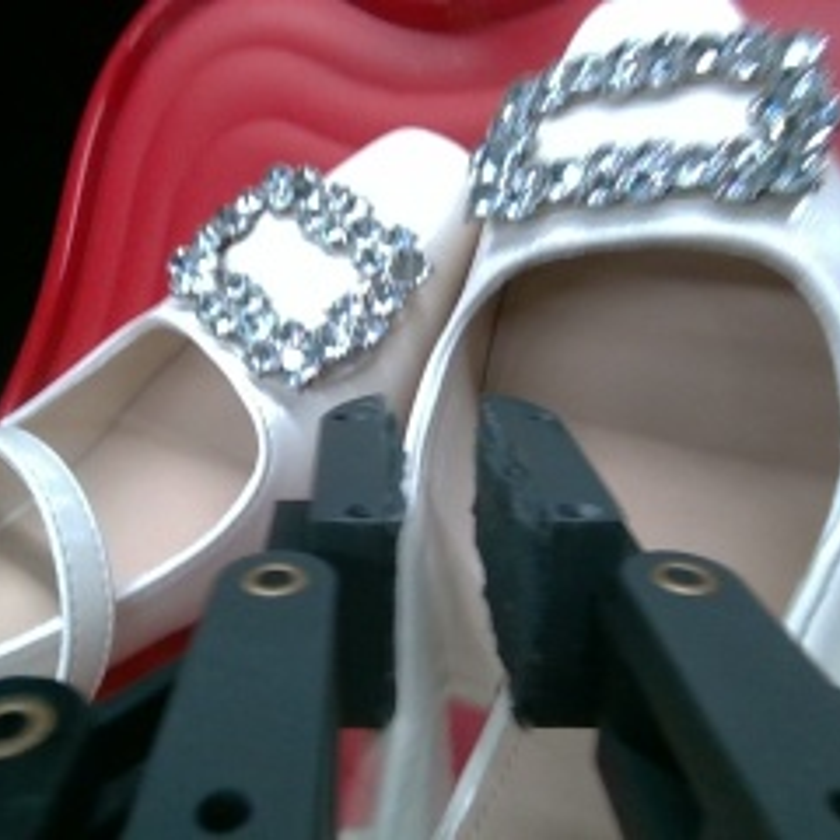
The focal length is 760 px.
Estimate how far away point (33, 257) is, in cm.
113.0
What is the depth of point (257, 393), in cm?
14.6
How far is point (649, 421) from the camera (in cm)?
16.0
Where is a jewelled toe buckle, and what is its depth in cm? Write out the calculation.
Pixel: (288, 348)
Edge pixels: (230, 345), (366, 204)
Size in the image = √((366 − 230)² + (345 − 204)²) = 196 px
Physical size ≈ 4.0 cm
Depth = focal length × physical size / size in the image = 760 × 4.0 / 196 = 15.5 cm
